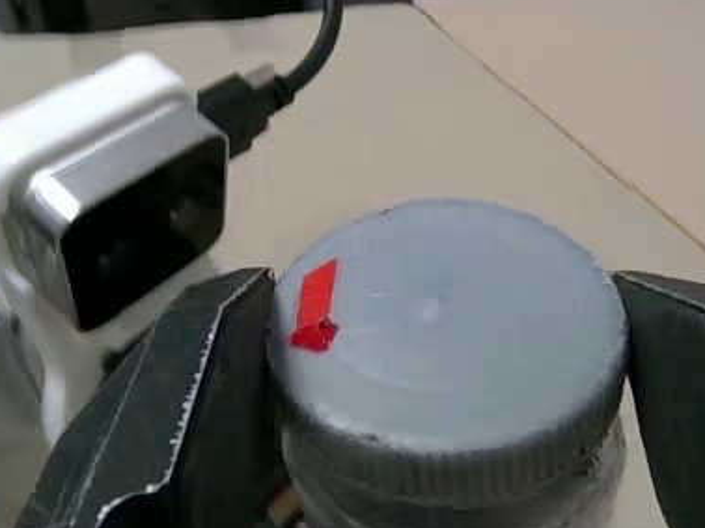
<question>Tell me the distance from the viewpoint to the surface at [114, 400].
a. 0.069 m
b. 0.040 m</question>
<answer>a</answer>
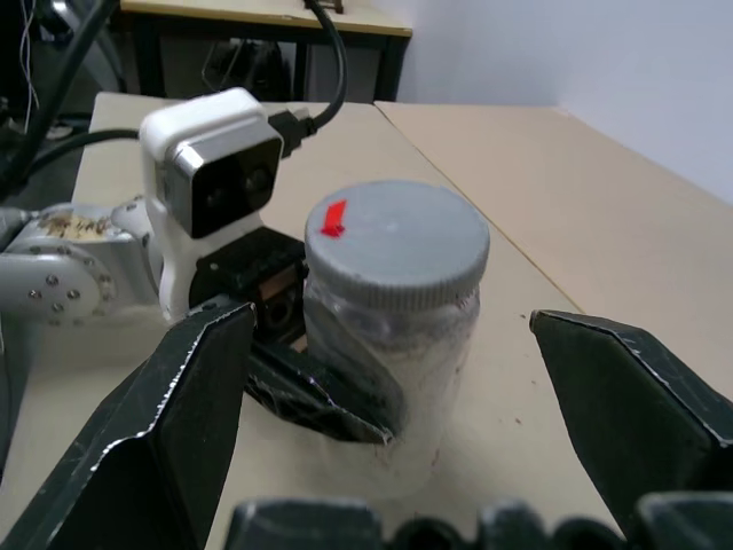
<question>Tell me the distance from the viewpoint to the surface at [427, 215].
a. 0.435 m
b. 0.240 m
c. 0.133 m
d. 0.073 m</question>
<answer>c</answer>
